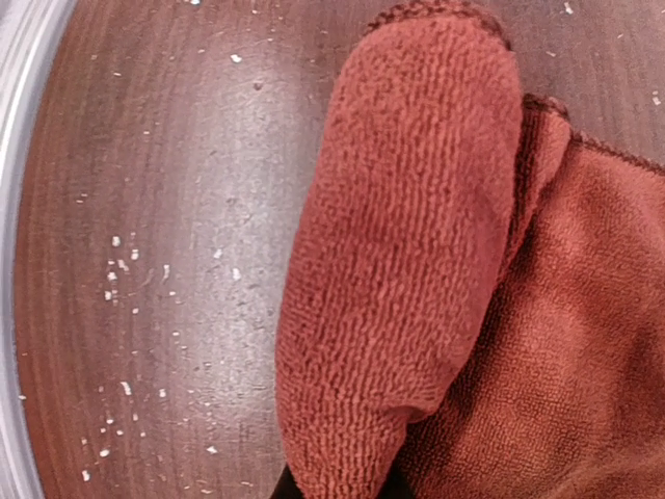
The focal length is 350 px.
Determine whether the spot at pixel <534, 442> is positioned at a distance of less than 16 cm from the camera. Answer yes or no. yes
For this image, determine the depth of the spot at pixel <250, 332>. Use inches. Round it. Somewhere near 4 in.
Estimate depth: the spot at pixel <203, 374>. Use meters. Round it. About 0.11 m from the camera.
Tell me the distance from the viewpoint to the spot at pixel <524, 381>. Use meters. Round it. Somewhere near 0.08 m.
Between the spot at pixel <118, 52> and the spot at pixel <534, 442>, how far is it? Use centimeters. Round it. Somewhere around 24 cm.
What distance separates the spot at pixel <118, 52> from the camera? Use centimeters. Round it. It's roughly 14 cm from the lens.
